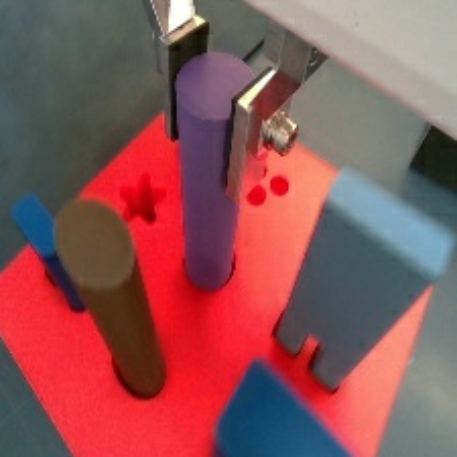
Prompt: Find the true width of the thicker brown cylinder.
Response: 2.1 cm.

